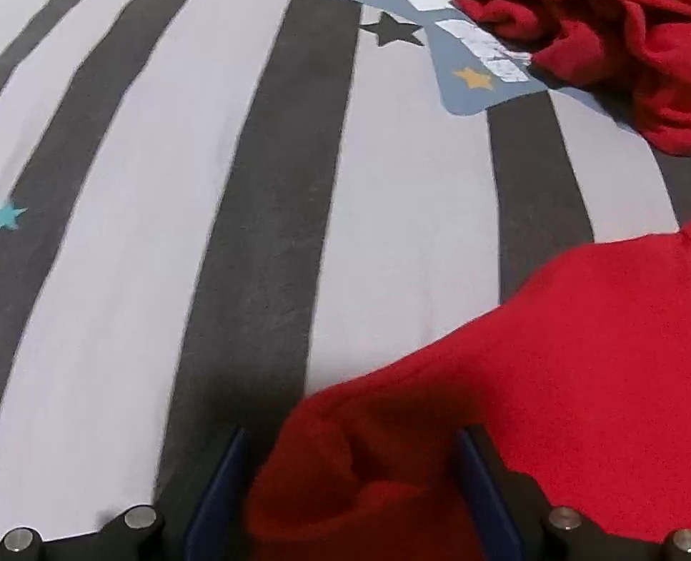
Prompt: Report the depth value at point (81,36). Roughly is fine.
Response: Approx. 19 cm

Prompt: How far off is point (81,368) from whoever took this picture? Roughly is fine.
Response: Approx. 12 cm

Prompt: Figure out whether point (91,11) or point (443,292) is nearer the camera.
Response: Point (443,292)

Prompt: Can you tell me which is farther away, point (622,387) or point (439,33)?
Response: Point (439,33)

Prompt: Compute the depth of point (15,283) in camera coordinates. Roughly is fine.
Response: Approx. 13 cm

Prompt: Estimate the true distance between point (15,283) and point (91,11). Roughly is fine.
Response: Approx. 20 cm

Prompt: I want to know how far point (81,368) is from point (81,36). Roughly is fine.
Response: Approx. 20 cm

